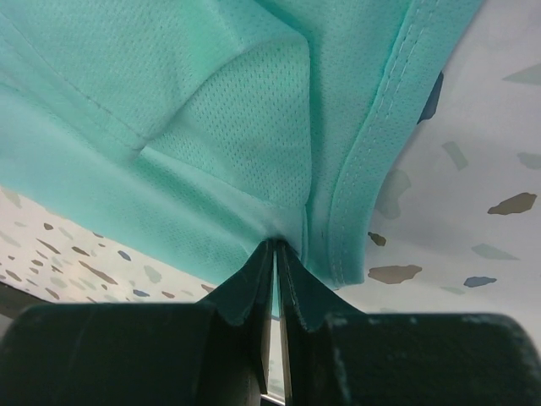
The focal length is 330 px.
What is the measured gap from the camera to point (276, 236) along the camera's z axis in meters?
0.14

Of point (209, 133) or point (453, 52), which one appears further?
point (209, 133)

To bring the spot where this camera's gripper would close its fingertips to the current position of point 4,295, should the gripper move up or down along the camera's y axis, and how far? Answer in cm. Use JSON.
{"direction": "down", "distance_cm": 7.8}

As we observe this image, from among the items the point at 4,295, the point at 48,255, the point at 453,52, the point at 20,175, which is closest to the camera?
the point at 453,52

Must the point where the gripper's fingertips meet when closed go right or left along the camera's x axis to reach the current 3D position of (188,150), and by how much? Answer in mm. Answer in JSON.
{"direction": "left", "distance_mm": 28}

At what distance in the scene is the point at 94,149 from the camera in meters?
0.13

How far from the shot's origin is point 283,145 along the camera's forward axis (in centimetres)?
10.1

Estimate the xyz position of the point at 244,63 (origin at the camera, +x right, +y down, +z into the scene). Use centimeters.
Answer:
(-0.8, -3.7, 8.6)

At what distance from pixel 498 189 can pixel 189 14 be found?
3.91 inches

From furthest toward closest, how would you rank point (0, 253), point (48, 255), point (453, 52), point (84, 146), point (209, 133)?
point (0, 253) > point (48, 255) > point (84, 146) > point (209, 133) > point (453, 52)

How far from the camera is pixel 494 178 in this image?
0.10 meters

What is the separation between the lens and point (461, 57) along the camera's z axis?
0.08 metres

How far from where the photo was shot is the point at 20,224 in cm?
22.6

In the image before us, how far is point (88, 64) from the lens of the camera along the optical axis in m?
0.09

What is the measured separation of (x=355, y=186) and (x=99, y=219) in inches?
4.92

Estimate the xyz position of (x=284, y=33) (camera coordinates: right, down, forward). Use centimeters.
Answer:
(0.2, -4.3, 8.1)

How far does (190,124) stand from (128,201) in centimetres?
6.6

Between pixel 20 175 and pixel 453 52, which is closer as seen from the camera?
pixel 453 52

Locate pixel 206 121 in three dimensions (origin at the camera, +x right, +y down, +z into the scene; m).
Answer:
(-0.021, -0.026, 0.098)

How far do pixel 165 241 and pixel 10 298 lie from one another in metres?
0.32

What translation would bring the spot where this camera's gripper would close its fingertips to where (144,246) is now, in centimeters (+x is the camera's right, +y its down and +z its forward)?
(-6.5, 0.1, 1.7)

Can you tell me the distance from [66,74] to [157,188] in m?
0.05

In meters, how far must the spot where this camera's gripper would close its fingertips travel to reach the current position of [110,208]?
0.08

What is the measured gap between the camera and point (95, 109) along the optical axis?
103 millimetres

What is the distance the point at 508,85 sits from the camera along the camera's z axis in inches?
3.12

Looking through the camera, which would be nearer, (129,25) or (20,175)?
(129,25)
